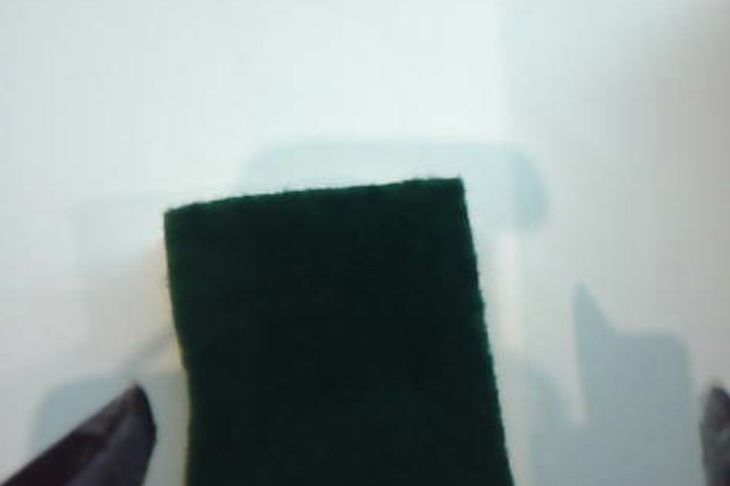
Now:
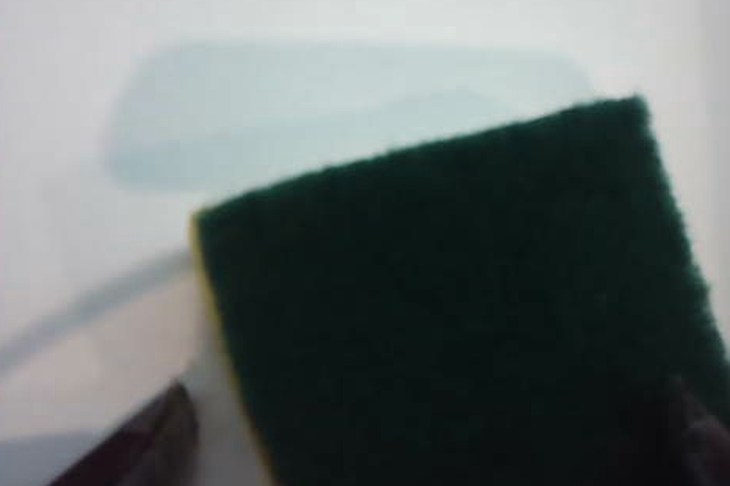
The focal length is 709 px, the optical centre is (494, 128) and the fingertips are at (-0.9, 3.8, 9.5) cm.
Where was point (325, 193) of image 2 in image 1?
[241, 210]
